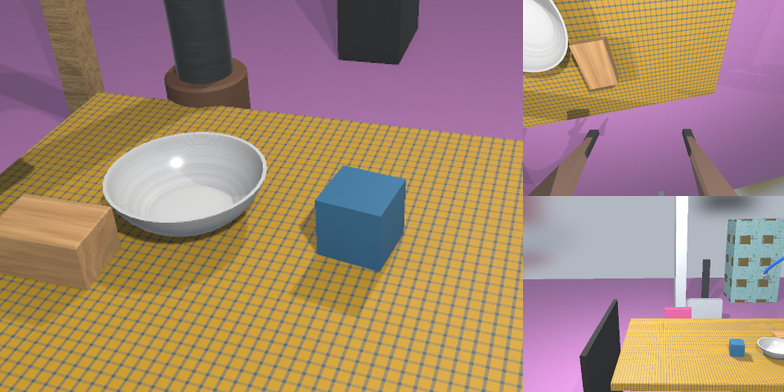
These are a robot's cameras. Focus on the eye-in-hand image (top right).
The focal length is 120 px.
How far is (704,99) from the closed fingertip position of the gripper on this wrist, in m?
1.36

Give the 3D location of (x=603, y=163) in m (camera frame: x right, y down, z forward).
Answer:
(-0.683, 0.893, 1.698)

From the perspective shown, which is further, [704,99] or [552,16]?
[704,99]

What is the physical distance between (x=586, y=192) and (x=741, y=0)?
312.5cm

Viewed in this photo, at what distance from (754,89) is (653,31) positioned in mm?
1685

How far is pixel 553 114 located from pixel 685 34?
0.34m

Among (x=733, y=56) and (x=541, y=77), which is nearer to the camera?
(x=541, y=77)

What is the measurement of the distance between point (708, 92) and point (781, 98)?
2.00 meters

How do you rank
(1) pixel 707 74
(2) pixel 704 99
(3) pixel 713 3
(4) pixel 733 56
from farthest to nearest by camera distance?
1. (2) pixel 704 99
2. (4) pixel 733 56
3. (1) pixel 707 74
4. (3) pixel 713 3

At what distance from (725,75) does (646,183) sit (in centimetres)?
227.5

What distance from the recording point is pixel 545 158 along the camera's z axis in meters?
1.44

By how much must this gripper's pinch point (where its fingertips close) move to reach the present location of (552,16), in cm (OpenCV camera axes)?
(-13.7, -16.4, 3.4)

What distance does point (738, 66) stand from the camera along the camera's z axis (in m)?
1.22

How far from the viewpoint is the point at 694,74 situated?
0.30 metres

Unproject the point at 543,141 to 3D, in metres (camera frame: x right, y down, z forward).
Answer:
(-1.149, 0.451, 1.293)

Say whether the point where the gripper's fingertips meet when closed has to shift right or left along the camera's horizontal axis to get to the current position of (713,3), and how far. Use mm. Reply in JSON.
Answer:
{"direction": "right", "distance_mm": 125}

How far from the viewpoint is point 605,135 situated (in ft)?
4.65

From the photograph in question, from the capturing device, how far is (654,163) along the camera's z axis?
1.94 meters

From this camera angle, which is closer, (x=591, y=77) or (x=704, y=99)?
(x=591, y=77)

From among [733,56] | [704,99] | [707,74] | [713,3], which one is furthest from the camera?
[704,99]

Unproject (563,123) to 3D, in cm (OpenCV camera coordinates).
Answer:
(-88.7, 25.4, 121.8)

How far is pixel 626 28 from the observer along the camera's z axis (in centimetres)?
22.1

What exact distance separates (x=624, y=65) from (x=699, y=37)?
0.539 ft

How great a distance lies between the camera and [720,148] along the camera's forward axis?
2.07 m

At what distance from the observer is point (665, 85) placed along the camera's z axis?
302mm

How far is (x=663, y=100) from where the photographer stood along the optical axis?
0.33 meters
